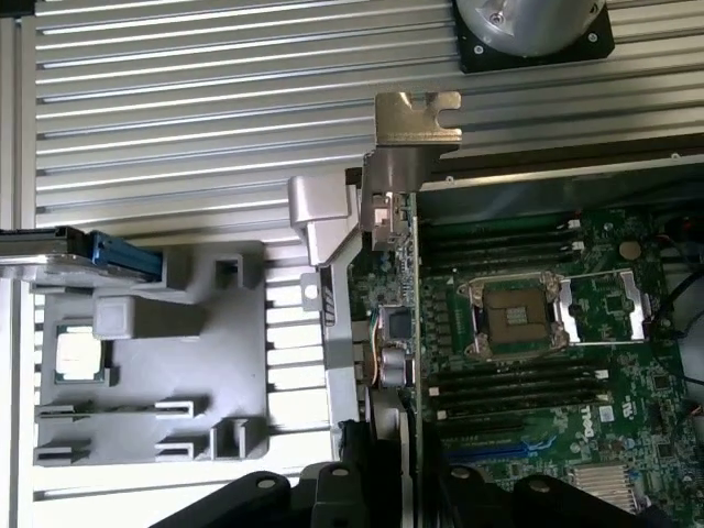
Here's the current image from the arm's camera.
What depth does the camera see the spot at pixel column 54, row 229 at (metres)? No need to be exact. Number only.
0.28
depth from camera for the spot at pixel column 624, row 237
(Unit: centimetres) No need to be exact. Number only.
41
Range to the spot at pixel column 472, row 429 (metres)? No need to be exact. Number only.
0.38
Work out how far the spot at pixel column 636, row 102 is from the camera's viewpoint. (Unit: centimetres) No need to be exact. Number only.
44
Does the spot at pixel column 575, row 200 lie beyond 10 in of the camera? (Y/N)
Y
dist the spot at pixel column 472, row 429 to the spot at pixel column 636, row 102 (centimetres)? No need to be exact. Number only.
37
